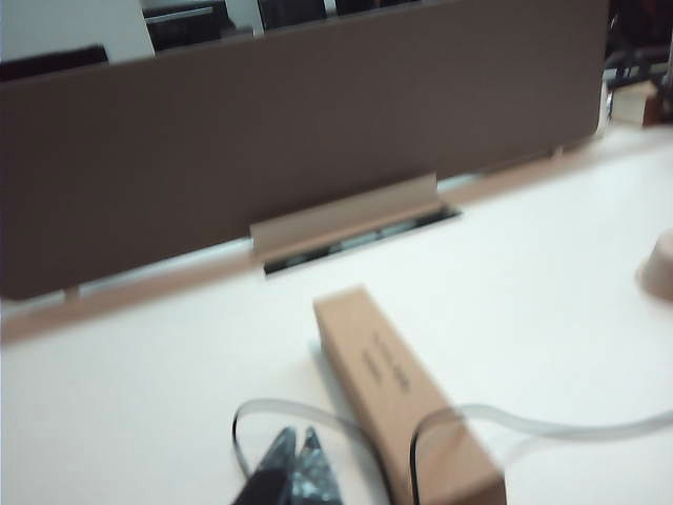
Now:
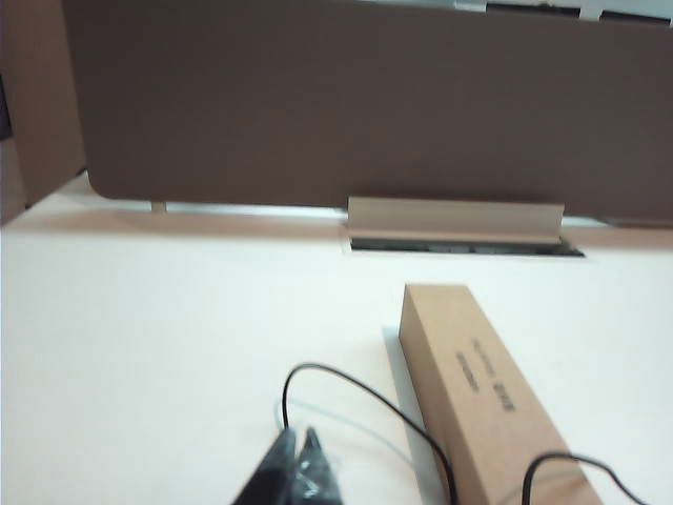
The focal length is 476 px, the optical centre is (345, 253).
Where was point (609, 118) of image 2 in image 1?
[447, 90]
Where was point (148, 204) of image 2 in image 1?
[61, 294]
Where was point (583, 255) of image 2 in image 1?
[461, 213]
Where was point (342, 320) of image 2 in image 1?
[271, 347]
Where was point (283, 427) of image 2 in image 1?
[242, 463]
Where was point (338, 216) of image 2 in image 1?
[246, 244]
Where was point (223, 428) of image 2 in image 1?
[192, 483]
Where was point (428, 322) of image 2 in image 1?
[335, 332]
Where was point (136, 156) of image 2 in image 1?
[31, 255]
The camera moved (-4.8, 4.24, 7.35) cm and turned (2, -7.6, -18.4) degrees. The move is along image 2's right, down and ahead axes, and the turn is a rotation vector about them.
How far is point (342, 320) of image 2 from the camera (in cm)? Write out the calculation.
In image 1: (271, 347)
Lens distortion: small
Corrected for the turn = (271, 347) rotated by (-2, 7.6, 18.4) degrees = (305, 345)
Disparity in x = 305 - 342 = -37 px
Pixels from centre = 305 - 345 = -40 px
Depth = (focal length * move right - pixels from centre * move ahead) / disparity = (476 * (-4.8) - (-40) * 7.35) / (-37) = (-2284.8 - (-294)) / (-37) = -1990.8 / (-37) = 53.8 cm
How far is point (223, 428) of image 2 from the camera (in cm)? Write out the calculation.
In image 1: (192, 483)
Lens distortion: small
Corrected for the turn = (192, 483) rotated by (-2, 7.6, 18.4) degrees = (192, 444)
Disparity in x = 192 - 223 = -31 px
Pixels from centre = 192 - 345 = -153 px
Depth = (focal length * move right - pixels from centre * move ahead) / disparity = (476 * (-4.8) - (-153) * 7.35) / (-31) = (-2284.8 - (-1124.55)) / (-31) = -1160.25 / (-31) = 37.4 cm
